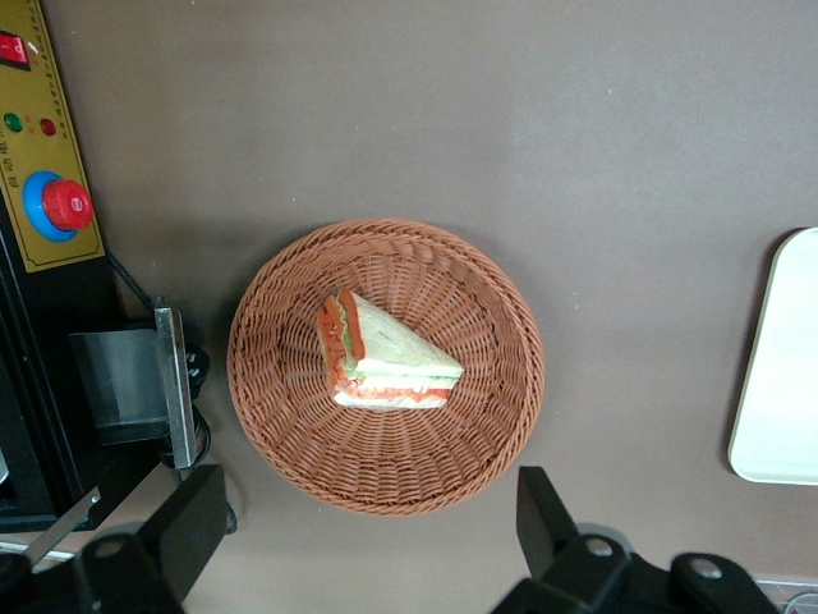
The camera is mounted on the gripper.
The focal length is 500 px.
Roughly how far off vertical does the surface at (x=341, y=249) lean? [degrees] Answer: 29°
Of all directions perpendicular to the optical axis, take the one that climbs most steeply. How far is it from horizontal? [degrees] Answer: 15°
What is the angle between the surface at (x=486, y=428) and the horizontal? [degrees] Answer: 56°
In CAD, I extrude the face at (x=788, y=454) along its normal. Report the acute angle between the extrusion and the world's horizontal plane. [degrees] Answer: 89°
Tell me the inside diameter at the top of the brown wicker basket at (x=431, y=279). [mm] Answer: 274 millimetres
